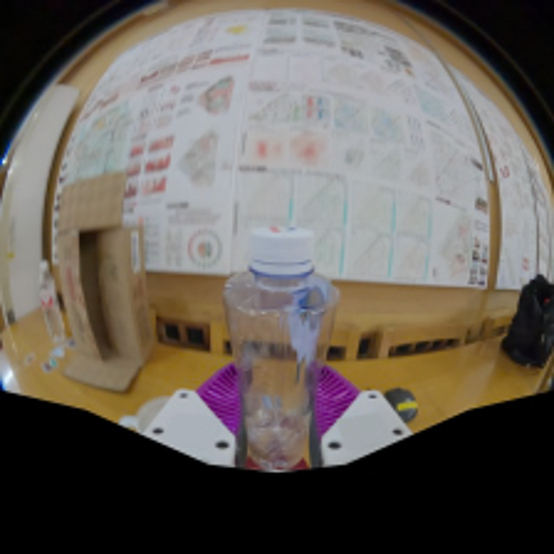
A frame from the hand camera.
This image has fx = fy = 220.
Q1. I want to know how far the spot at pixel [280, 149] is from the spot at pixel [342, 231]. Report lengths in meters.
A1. Around 0.233 metres.

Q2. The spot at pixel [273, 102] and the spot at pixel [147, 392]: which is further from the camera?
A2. The spot at pixel [273, 102] is further.

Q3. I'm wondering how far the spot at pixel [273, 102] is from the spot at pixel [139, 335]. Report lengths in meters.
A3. Approximately 0.620 metres.

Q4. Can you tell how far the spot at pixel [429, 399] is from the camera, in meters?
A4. 0.302 metres, roughly.

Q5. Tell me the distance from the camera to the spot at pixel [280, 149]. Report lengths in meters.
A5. The camera is 0.430 metres from the spot at pixel [280, 149].

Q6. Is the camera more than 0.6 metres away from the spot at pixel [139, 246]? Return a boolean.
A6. False

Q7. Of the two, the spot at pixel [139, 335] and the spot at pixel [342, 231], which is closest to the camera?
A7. The nearer one is the spot at pixel [139, 335].

